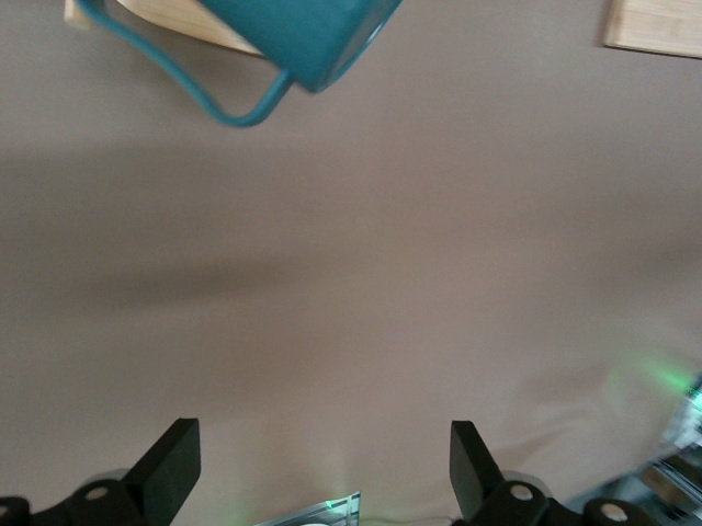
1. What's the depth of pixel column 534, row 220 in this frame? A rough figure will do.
22in
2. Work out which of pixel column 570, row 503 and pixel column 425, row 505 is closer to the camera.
Pixel column 425, row 505
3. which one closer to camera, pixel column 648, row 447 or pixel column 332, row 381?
Pixel column 332, row 381
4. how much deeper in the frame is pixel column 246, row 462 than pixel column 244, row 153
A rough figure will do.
6in
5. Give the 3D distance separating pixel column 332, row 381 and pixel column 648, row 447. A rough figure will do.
37in
